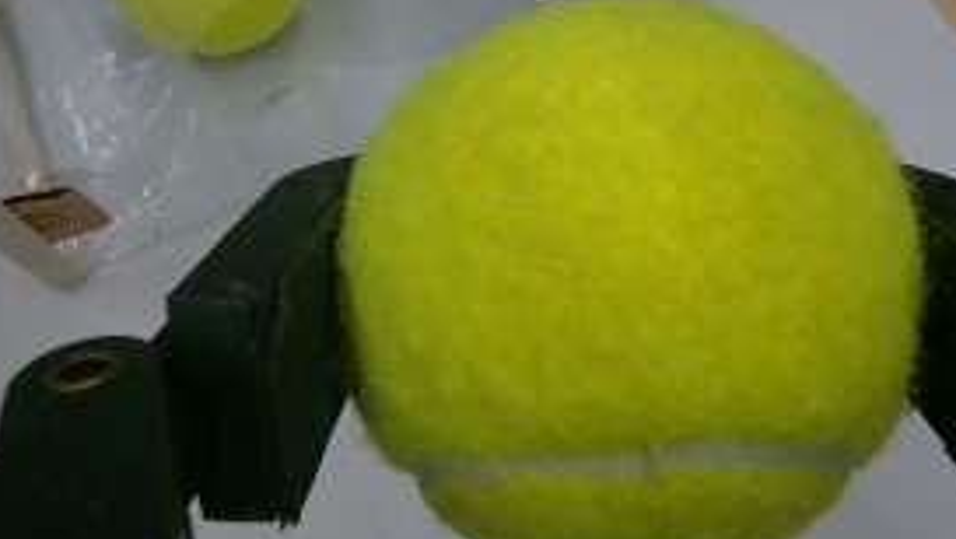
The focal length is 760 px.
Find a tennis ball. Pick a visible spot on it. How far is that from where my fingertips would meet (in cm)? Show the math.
Where the fingertips would meet: at (608, 208), depth ≈ 11.2 cm
Tennis ball: at (628, 239), depth ≈ 6.7 cm
Forward = object depth - fingertip depth = 6.7 - 11.2 = -4.5 cm
Right of the fingertips ≈ -0.2 cm
Down from the fingertips ≈ 0.0 cm
Total distance = √(forward² + right² + down²) = √((-4.5)² + (-0.2)² + 0.0²) = 4.5 cm
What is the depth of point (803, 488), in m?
0.071
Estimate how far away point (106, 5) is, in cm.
29.7
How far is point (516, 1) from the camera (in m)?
0.311
